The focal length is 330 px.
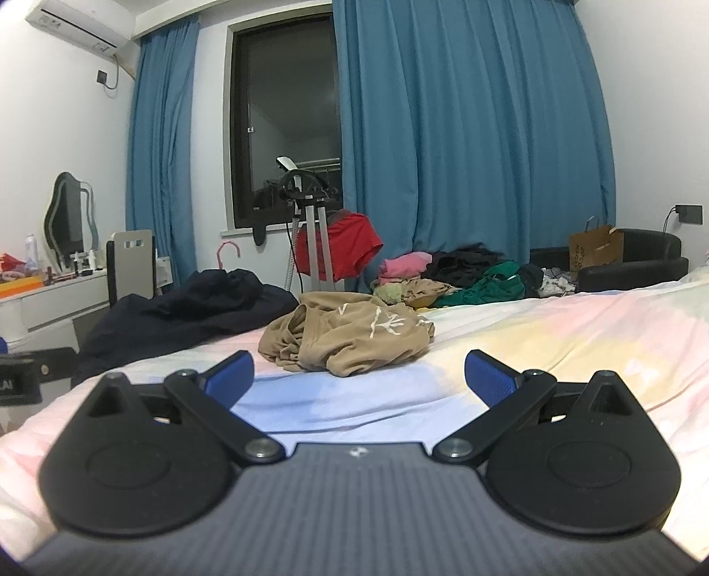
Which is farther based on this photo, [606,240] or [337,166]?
[337,166]

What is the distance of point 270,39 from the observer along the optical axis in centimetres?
178.0

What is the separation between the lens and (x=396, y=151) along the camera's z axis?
1617mm

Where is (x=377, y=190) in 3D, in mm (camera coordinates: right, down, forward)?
(85, -446, 1633)

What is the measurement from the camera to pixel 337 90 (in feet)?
5.89

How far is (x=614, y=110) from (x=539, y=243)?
1015mm

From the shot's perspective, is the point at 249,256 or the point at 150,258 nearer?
the point at 150,258

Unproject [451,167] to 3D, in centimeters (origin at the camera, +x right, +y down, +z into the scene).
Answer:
(46.9, -57.3, 159.4)

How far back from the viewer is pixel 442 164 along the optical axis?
1.60 m

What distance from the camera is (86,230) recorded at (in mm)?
1411

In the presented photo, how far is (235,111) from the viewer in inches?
73.79

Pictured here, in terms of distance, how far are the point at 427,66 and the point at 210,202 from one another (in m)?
1.54

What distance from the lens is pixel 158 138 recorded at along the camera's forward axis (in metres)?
1.69

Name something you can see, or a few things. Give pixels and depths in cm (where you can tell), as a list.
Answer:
- dark navy garment (186, 310): 57.8 cm
- pastel bedsheet (553, 346): 48.0 cm
- black armchair (633, 261)

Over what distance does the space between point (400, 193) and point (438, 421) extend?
1.42m

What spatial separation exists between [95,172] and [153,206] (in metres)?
0.48

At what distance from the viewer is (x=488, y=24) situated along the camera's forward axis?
147.5 centimetres
